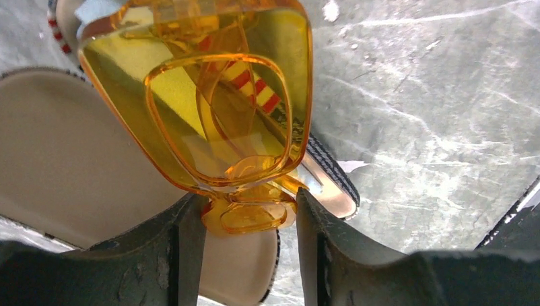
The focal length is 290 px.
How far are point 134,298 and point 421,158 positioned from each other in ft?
0.525

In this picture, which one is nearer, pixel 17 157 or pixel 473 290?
pixel 473 290

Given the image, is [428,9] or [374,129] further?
[374,129]

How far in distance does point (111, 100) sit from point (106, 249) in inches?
1.44

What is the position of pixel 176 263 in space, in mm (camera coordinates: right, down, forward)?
(-28, 34, 87)

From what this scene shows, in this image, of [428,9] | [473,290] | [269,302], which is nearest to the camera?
[473,290]

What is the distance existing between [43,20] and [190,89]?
3.91 inches

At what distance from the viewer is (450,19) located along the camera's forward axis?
11.8cm

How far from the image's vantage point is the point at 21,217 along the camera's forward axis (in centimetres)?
9.0

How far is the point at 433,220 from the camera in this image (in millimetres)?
205

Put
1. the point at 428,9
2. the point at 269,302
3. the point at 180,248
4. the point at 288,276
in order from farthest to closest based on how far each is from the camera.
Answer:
1. the point at 269,302
2. the point at 288,276
3. the point at 428,9
4. the point at 180,248

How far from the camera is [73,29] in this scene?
0.112 meters

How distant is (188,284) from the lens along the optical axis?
0.332ft

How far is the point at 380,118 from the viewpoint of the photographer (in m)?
0.150

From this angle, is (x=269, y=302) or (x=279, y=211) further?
(x=269, y=302)

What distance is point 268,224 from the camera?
0.460 ft

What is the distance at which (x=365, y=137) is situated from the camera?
0.159m

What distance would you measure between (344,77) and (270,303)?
0.874 ft

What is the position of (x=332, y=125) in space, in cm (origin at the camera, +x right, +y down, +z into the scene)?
(3.3, -1.4, 15.4)

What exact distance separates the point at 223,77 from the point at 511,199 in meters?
0.209

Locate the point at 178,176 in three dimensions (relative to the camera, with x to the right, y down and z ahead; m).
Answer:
(-0.030, 0.008, 0.095)

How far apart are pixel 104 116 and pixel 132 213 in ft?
0.133

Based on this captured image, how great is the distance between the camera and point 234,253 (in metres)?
0.158
